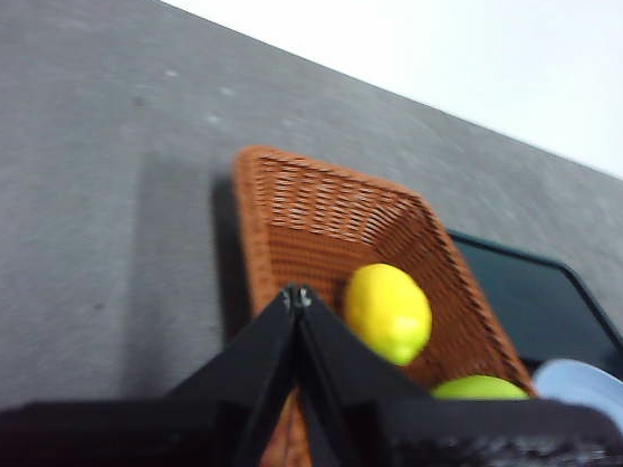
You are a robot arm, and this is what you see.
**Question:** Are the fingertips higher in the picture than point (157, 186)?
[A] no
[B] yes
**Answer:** [A] no

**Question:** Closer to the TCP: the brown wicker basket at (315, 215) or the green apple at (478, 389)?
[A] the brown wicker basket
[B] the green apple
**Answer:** [B] the green apple

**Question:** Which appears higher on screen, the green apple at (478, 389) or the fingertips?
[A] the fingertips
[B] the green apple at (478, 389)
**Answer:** [A] the fingertips

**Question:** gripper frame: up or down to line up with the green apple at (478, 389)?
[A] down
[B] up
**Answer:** [A] down

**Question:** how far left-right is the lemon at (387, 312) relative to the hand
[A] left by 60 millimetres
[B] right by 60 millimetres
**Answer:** [B] right by 60 millimetres

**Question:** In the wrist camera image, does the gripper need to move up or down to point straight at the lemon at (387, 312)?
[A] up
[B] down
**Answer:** [B] down

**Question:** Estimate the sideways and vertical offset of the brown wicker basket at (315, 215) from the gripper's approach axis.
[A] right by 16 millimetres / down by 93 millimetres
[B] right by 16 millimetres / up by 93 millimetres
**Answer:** [A] right by 16 millimetres / down by 93 millimetres

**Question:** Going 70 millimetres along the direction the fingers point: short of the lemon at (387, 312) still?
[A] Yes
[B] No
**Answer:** [A] Yes

